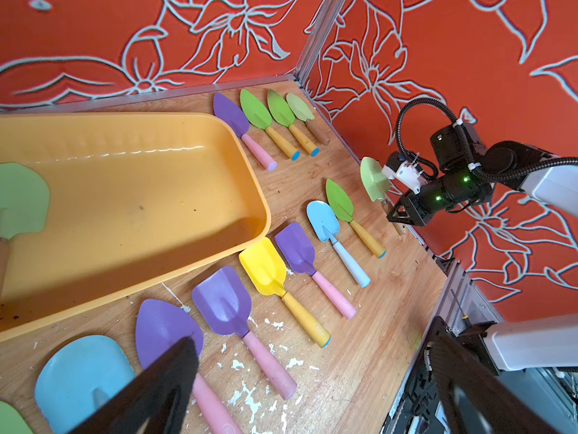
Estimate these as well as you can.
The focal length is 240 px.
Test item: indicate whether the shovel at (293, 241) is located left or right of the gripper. left
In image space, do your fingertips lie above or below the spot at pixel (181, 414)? above
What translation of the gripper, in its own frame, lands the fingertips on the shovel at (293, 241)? 0.039 m to the left / 0.181 m down / 0.339 m forward
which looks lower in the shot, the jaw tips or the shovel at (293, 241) the jaw tips
